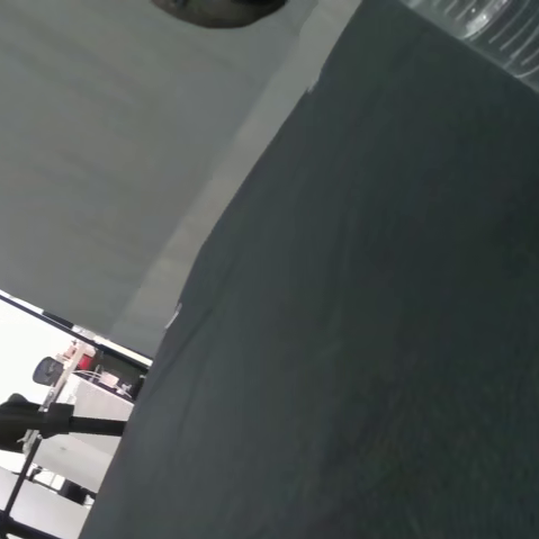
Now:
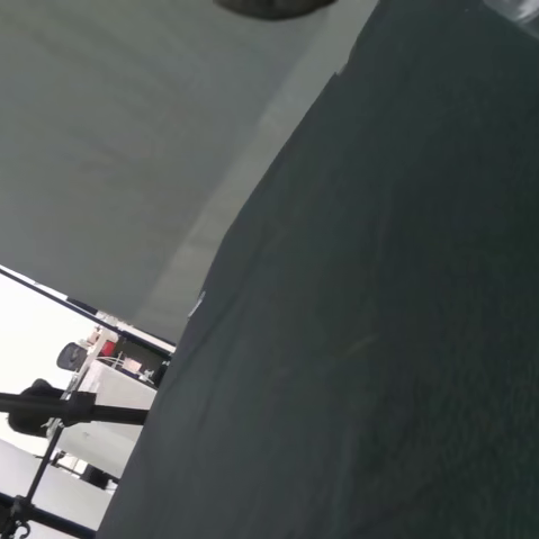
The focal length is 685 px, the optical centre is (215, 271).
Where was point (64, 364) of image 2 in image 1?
[40, 378]
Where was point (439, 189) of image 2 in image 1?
[400, 204]
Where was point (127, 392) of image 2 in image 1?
[105, 405]
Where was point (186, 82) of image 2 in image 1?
[162, 97]
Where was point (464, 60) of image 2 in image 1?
[424, 83]
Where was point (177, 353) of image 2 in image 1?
[155, 364]
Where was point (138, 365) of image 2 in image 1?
[116, 379]
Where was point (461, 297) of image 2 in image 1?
[418, 304]
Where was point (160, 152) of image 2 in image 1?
[137, 165]
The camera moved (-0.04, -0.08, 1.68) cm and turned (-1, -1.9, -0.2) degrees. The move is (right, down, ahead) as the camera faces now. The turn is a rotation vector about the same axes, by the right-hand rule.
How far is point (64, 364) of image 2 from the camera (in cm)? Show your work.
In image 1: (40, 378)
Lens distortion: small
With the camera's turn undone = (40, 378) rotated by (1, 1.9, 0.2) degrees = (64, 364)
Parallax in x = 64 - 64 = 0 px, too small to triangulate
Depth by eye ≈ 656.2 cm
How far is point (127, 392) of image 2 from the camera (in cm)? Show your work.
In image 1: (105, 405)
Lens distortion: small
With the camera's turn undone = (105, 405) rotated by (1, 1.9, 0.2) degrees = (128, 392)
Parallax in x = 128 - 127 = 1 px, too small to triangulate
Depth by eye ≈ 301.7 cm
